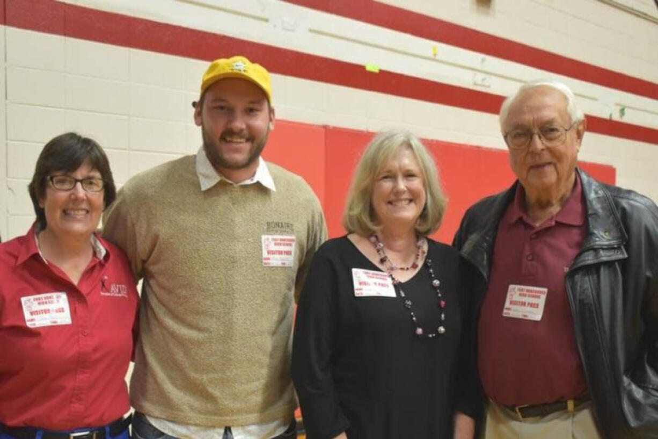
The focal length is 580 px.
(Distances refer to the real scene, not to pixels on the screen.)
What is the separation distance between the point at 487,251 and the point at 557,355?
39 centimetres

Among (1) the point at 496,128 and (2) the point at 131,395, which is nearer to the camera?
(2) the point at 131,395

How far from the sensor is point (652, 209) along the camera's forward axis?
1772 millimetres

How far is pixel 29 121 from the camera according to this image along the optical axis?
269 centimetres

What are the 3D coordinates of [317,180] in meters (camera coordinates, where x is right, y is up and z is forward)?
(-0.07, 0.23, 3.47)

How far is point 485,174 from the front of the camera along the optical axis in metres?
4.44

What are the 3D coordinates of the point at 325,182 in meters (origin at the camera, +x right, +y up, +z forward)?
(-0.02, 0.22, 3.55)

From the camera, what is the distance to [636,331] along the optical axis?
173cm

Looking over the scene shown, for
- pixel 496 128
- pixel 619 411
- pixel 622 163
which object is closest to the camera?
pixel 619 411

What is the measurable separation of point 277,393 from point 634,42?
553cm

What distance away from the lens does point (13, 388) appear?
1.59 meters

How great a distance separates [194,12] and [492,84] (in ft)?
8.40

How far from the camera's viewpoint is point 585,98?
533 centimetres

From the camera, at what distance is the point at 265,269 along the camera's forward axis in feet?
6.06

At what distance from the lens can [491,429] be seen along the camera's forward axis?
1.89m

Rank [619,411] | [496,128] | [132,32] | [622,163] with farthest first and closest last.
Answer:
[622,163] > [496,128] > [132,32] > [619,411]

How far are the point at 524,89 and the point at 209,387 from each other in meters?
1.36

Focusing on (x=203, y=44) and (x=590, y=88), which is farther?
(x=590, y=88)

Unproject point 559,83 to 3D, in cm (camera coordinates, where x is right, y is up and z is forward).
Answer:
(74, 44, 188)

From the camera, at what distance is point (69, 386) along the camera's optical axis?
1604 millimetres

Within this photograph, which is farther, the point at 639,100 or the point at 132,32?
the point at 639,100

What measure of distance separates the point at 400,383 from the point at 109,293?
911mm

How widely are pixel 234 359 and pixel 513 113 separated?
1172 mm
